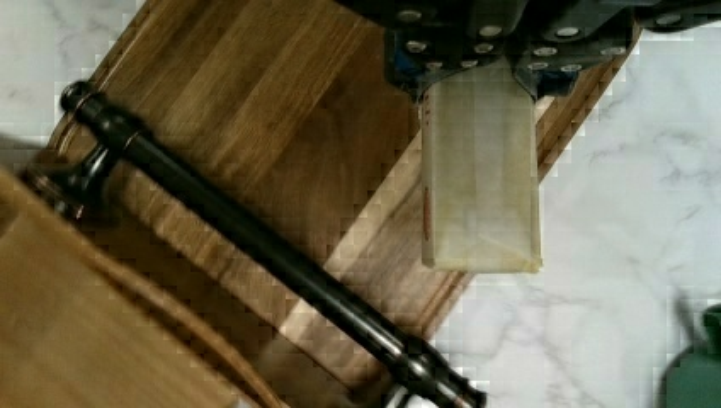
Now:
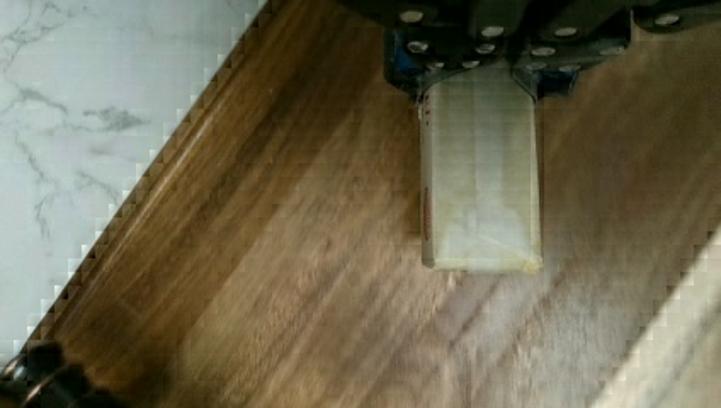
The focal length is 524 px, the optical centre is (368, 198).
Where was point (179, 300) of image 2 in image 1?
[161, 95]
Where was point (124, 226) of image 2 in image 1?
[122, 51]
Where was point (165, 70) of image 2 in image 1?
out of view
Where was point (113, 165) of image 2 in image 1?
[111, 18]
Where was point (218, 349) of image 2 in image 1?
[188, 124]
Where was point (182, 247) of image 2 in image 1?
[162, 62]
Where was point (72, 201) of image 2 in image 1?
[83, 42]
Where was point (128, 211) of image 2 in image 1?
[124, 41]
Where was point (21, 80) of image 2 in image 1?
out of view
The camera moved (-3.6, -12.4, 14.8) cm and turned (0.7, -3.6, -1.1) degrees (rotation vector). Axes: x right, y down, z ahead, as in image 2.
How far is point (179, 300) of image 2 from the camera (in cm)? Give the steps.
Same point in image 1: (161, 95)
Lens distortion: small
With the camera's turn undone = (161, 95) rotated by (-0.7, 3.6, 1.1) degrees = (201, 100)
Shift in y = 100 − 300 = -200 px
Pixels from centre = 100 − 198 = -98 px
Depth = (focal length × move down − pixels from centre × move ahead) ÷ shift = (524 × (-12.4) − (-98) × 14.8) ÷ (-200) = (-6497.6 − (-1450.4)) ÷ (-200) = -5047.2 ÷ (-200) = 25.2 cm
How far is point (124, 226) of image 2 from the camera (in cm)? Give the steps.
Same point in image 1: (122, 51)
Lens distortion: small
With the camera's turn undone = (122, 51) rotated by (-0.7, 3.6, 1.1) degrees = (165, 57)
Shift in y = 57 − 226 = -169 px
Pixels from centre = 57 − 198 = -141 px
Depth = (focal length × move down − pixels from centre × move ahead) ÷ shift = (524 × (-12.4) − (-141) × 14.8) ÷ (-169) = (-6497.6 − (-2086.8)) ÷ (-169) = -4410.8 ÷ (-169) = 26.1 cm
